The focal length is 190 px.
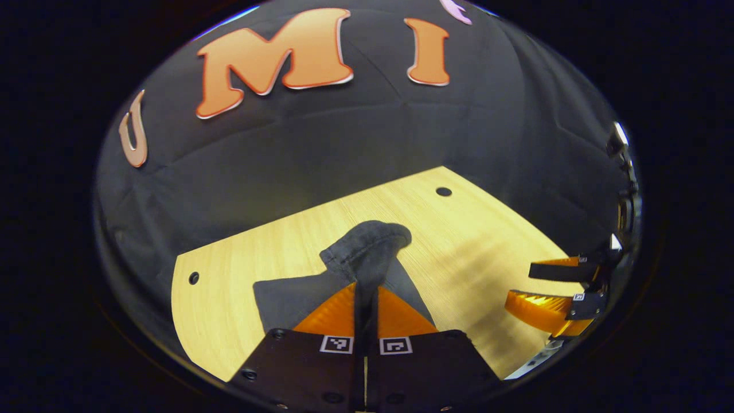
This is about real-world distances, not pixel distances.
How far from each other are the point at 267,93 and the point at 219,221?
1.674ft

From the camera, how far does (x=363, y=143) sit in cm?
52.5

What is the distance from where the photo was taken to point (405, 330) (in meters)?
0.079

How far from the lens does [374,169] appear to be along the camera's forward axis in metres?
0.605

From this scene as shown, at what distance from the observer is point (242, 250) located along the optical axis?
0.498 m

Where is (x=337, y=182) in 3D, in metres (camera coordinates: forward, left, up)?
(0.590, 0.096, 0.106)

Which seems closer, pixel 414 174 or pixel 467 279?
pixel 467 279

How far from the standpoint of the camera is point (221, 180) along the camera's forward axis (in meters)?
0.425

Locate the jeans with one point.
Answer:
[367, 253]

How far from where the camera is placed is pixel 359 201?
616 millimetres

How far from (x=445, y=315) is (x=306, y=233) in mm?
450

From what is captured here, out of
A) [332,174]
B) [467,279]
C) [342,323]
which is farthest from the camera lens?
[332,174]

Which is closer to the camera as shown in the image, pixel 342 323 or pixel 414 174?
pixel 342 323

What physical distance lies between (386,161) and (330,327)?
589 mm

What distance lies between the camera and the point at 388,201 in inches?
23.74

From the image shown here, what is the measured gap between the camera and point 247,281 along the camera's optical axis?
0.399 m

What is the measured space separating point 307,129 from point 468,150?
66.6 cm

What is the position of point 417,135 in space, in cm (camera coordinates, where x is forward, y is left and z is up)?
(56.5, -17.5, 29.2)
